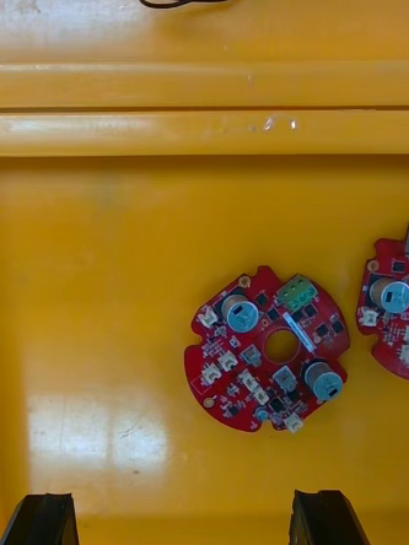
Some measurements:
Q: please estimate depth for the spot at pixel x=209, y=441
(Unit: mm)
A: 288 mm.
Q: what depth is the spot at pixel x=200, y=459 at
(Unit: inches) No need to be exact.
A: 11 in.
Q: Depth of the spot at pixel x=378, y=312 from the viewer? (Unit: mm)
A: 254 mm.
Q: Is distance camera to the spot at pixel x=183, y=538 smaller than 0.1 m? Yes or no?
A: No.
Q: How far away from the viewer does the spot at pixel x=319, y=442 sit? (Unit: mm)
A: 292 mm.
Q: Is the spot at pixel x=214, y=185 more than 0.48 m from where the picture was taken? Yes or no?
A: No.
